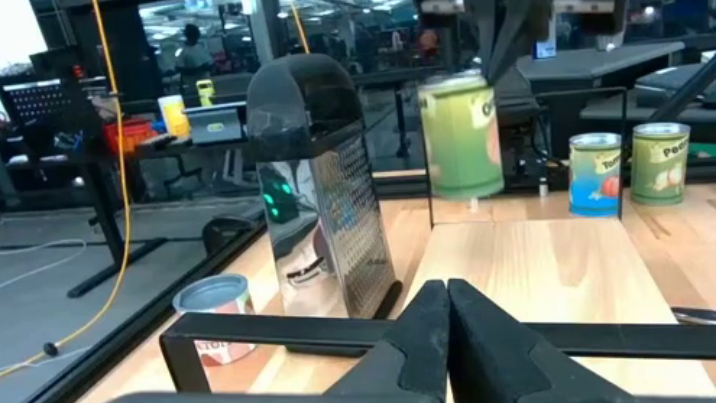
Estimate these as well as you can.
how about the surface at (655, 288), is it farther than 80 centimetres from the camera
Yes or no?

No.

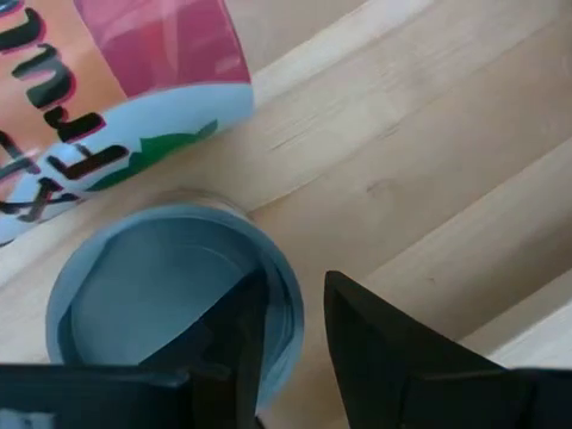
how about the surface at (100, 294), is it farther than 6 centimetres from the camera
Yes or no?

Yes.

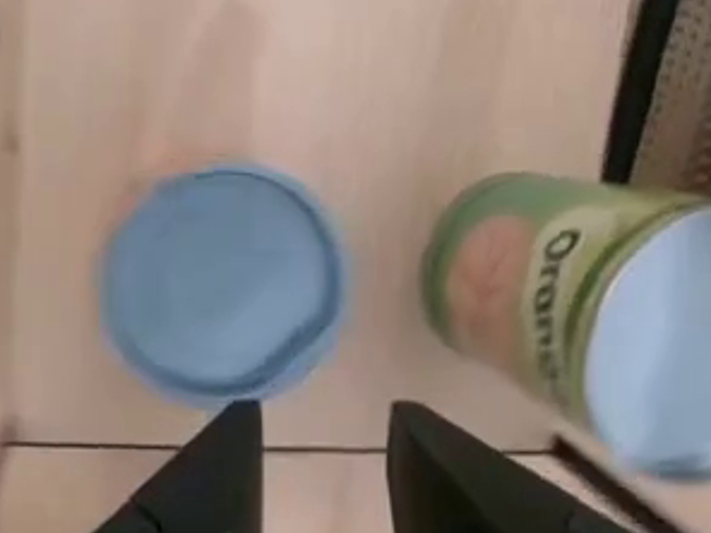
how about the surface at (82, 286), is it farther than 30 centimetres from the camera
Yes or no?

No.

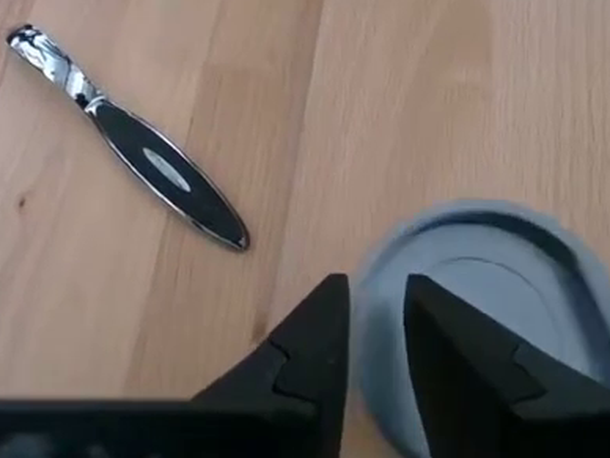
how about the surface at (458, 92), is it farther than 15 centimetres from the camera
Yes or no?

Yes.

